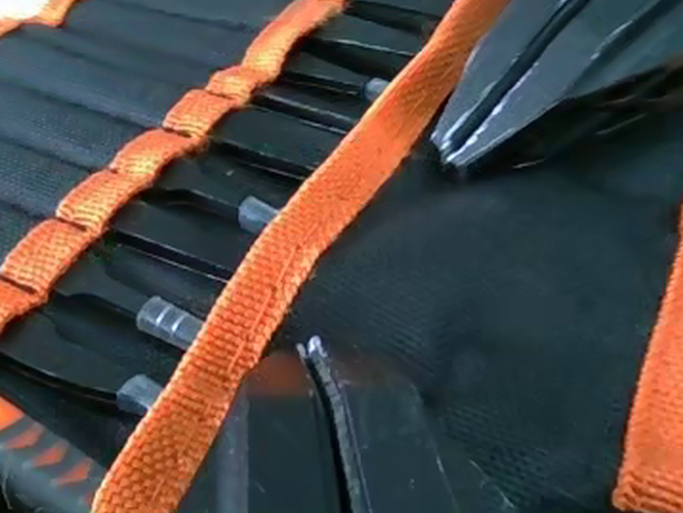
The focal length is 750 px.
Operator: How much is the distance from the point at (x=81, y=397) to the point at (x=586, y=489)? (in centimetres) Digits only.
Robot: 6.7
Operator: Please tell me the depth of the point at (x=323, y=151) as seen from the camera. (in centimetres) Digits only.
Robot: 14.1
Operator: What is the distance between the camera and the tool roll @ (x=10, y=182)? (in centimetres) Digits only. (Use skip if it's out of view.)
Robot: 13.4
